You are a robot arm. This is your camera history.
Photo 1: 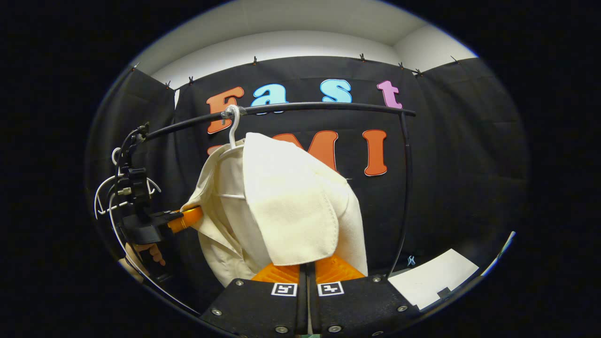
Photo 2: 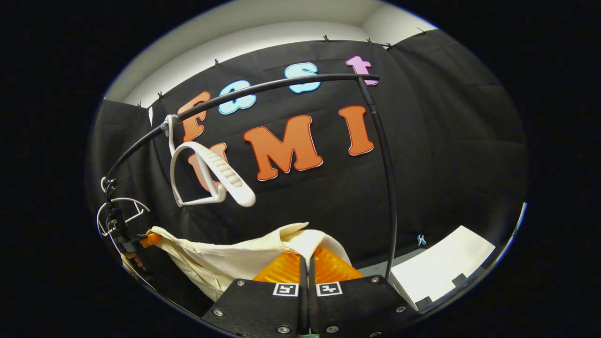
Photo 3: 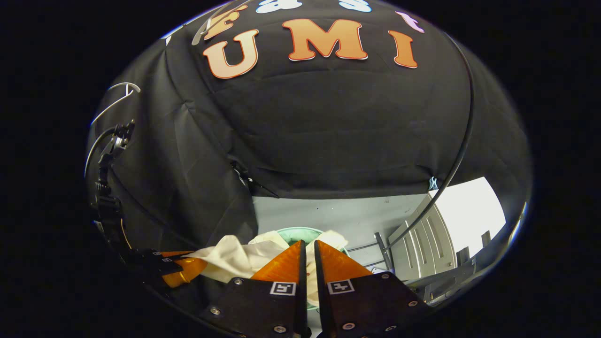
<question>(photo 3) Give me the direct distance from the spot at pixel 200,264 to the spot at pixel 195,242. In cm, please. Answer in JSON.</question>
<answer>{"value_cm": 75.9}</answer>
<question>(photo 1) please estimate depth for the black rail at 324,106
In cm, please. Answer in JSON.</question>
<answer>{"value_cm": 27.8}</answer>
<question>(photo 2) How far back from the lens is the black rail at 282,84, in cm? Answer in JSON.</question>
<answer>{"value_cm": 22.7}</answer>
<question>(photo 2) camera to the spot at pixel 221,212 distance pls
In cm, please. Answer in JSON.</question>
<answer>{"value_cm": 86.5}</answer>
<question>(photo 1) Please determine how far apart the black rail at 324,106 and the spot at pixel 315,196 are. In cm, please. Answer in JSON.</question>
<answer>{"value_cm": 24.3}</answer>
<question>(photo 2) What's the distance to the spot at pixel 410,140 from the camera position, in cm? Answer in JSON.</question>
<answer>{"value_cm": 77.9}</answer>
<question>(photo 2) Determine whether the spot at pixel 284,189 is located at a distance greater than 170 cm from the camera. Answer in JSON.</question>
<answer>{"value": false}</answer>
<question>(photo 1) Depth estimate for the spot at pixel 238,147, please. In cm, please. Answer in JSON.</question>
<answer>{"value_cm": 23.3}</answer>
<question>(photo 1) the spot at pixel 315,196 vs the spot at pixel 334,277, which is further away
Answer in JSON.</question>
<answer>{"value": "spot at pixel 315,196"}</answer>
